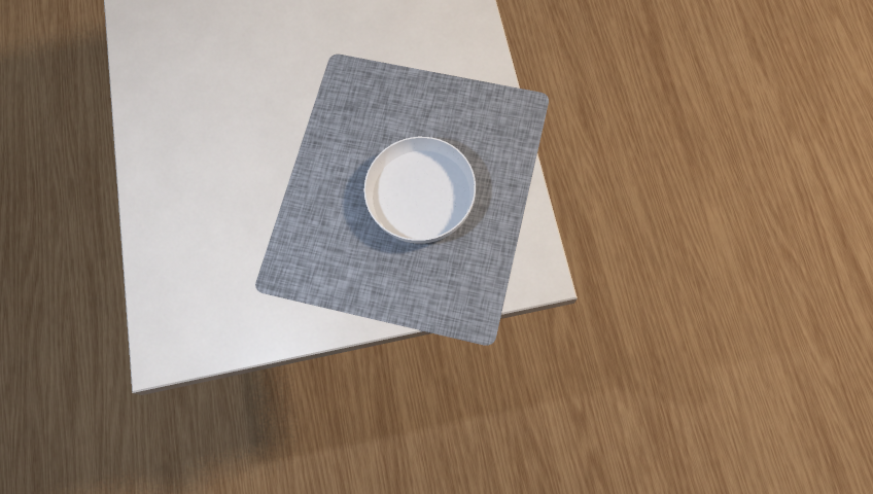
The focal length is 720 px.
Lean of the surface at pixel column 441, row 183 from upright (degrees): 90
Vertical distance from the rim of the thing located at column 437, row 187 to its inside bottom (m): 0.027
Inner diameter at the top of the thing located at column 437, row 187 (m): 0.137
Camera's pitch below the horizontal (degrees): 72
